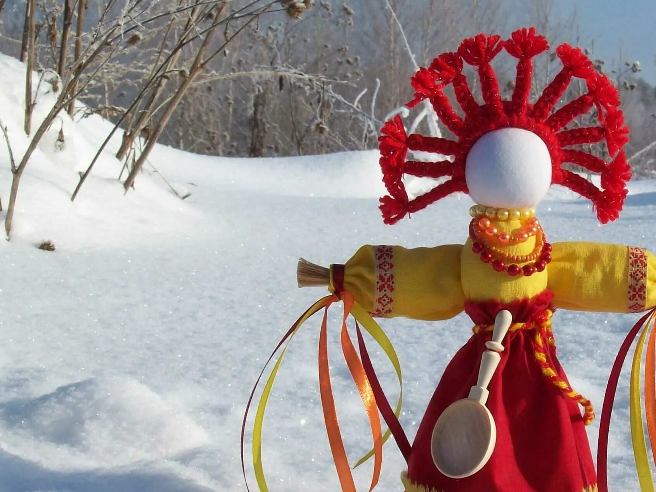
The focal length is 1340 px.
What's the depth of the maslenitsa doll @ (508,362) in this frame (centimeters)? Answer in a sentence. The maslenitsa doll @ (508,362) is at a depth of 61.0 centimetres.
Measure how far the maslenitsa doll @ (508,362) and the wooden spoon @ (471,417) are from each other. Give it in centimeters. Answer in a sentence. Measured point to point, the maslenitsa doll @ (508,362) and the wooden spoon @ (471,417) are 4.0 centimetres apart.
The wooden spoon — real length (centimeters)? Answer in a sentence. The span of the wooden spoon along its longest direction is 7.7 centimetres.
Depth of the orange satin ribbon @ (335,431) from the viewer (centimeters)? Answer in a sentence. From the viewpoint of this photo, the orange satin ribbon @ (335,431) is 62.4 centimetres away.
